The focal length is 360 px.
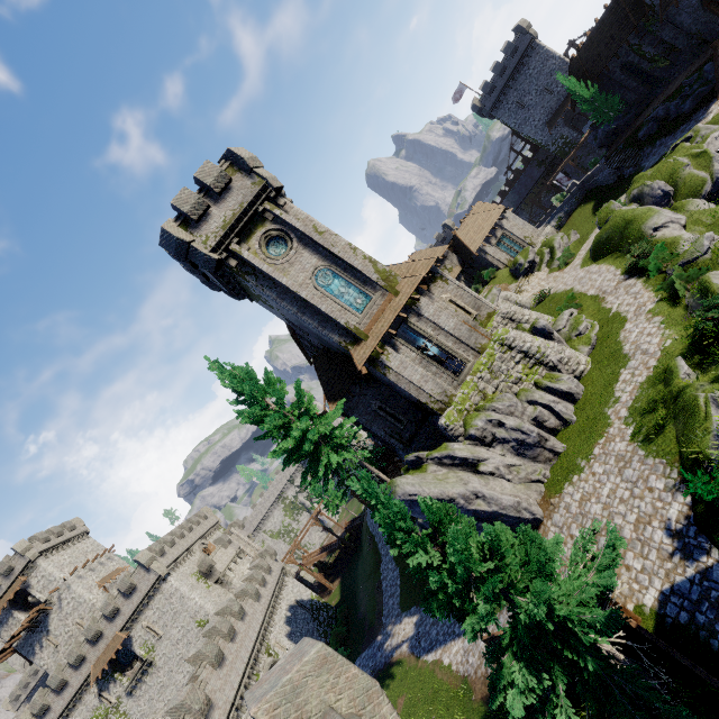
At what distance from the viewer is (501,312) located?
82.3 feet

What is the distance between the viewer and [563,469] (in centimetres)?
1731

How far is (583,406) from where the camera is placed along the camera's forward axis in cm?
1880

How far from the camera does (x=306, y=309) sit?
22.0m

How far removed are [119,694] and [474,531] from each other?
55.4m

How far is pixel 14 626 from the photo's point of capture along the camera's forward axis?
46844 mm

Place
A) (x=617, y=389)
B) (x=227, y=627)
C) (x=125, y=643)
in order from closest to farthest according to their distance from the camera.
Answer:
1. (x=617, y=389)
2. (x=227, y=627)
3. (x=125, y=643)

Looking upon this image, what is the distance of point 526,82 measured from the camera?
5431cm

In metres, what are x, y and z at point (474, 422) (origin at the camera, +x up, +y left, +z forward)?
(-3.44, -6.24, 19.47)

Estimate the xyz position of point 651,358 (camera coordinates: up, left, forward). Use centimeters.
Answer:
(3, -1348, 1662)

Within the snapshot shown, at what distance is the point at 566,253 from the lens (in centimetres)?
3319

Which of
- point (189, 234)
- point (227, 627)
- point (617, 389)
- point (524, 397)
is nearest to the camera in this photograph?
point (617, 389)

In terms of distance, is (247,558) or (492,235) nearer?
(492,235)

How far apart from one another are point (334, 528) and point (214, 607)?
1326 inches

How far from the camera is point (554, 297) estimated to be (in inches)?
1172

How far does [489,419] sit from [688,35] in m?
41.6

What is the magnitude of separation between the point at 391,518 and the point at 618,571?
9375 millimetres

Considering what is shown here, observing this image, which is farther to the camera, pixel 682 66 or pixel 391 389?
pixel 682 66

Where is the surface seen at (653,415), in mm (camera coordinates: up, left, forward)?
(-2228, -11773, 14406)

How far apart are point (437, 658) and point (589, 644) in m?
17.4

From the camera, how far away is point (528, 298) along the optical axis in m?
32.3

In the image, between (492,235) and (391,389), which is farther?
(492,235)

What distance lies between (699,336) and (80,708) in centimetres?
6731
